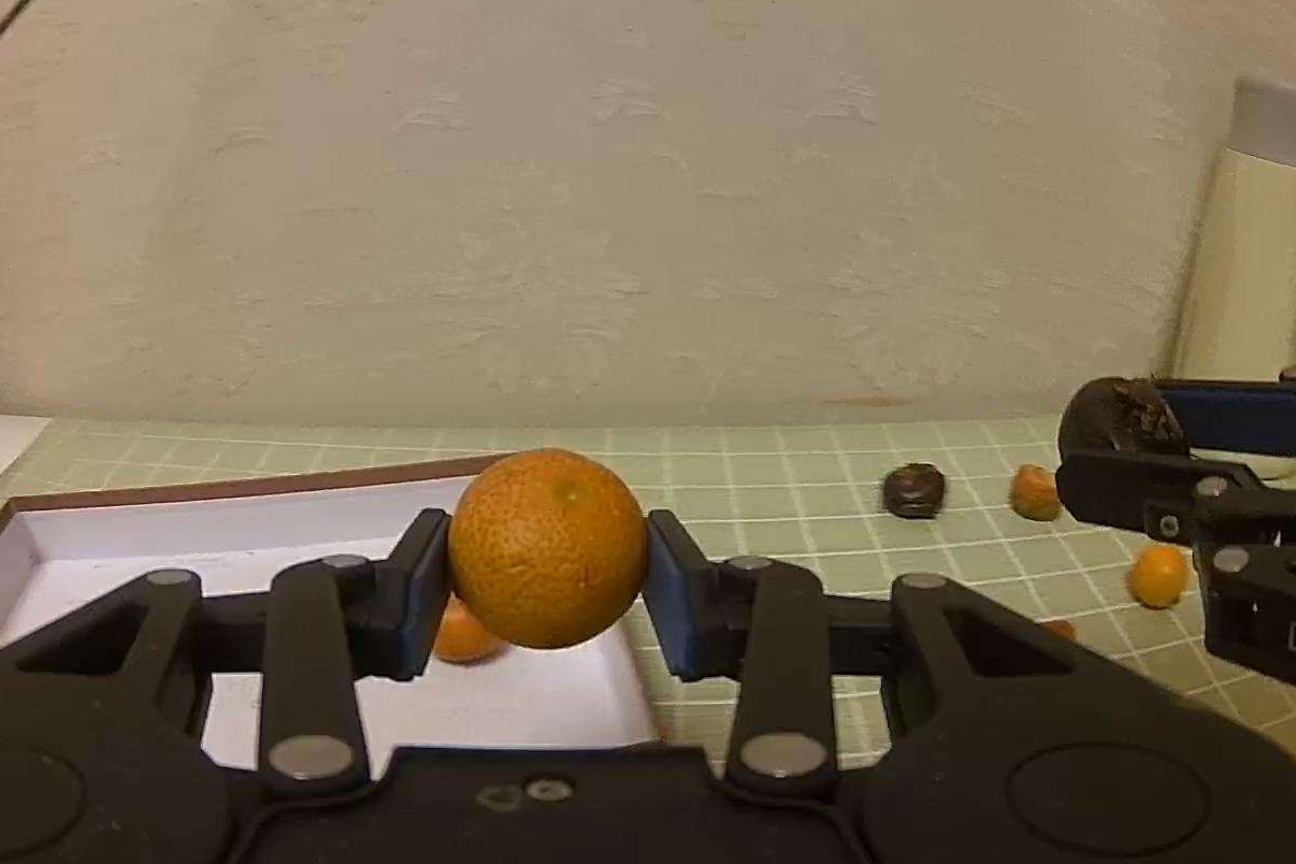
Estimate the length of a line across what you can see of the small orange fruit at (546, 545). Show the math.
True size ≈ 3.6 cm
Edges: (546, 449), (546, 647)
Size in pixels = 647 - 449 = 198 px
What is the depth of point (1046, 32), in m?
0.45
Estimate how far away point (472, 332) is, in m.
0.56
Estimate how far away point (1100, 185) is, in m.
0.48
